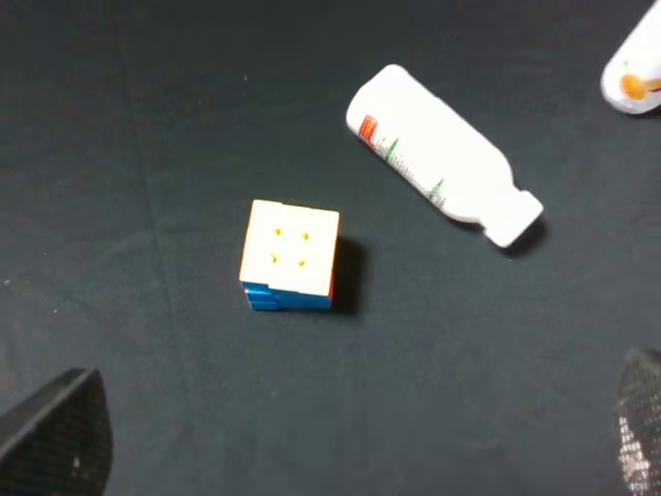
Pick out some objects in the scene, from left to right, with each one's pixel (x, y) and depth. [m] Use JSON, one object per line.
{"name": "rubik's cube", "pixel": [289, 251], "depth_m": 0.389}
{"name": "white bottle", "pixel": [438, 152], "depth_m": 0.429}
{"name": "white bottle", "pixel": [631, 80], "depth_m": 0.470}

